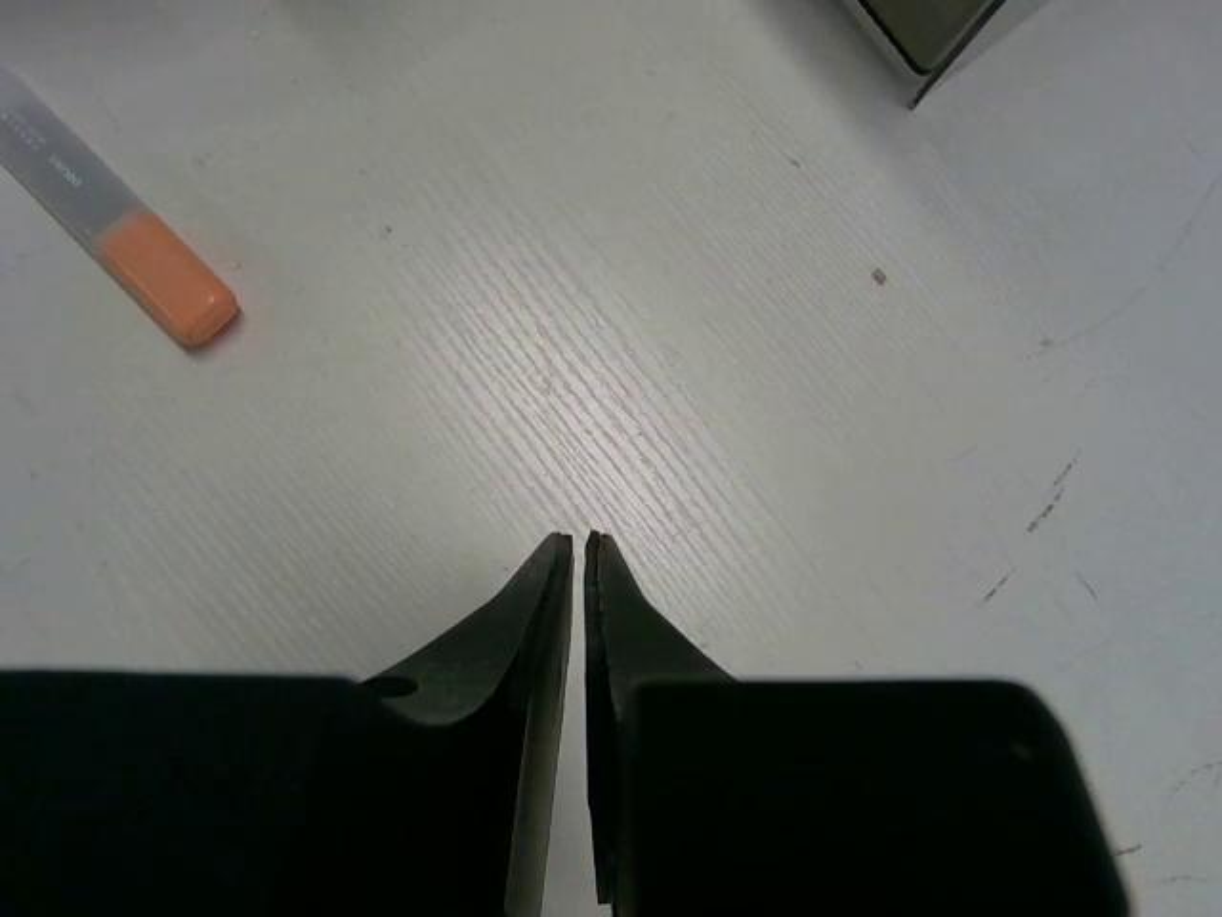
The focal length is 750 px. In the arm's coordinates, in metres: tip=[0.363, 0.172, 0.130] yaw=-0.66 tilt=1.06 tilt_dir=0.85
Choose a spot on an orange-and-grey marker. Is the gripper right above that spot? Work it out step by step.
Orange-and-grey marker: pixel (104, 214)
Going straight down, the gripper lands at: (552, 570)
Gap right in the picture ≈ -0.151 m
Gap up in the picture ≈ 0.112 m
Picture right, in the arm's axes = (cos(yaw), sin(yaw)) = (cos(-0.66), sin(-0.66)) = (0.790, -0.613)
Picture up, in the arm's axes = (-sin(yaw), cos(yaw)) = (0.613, 0.790)
Move = gap right × picture right + gap up × picture up = -0.151 × (0.790, -0.613) + 0.112 × (0.613, 0.790) = (-0.051, 0.181) m
Target = tip + move = (0.363, 0.172) + (-0.051, 0.181) = (0.312, 0.353) m
Length of the move = √((-0.051)² + 0.181²) = 0.188 m
Lined up (within 0.02 m)? 0.188 ≥ 0.02, so no
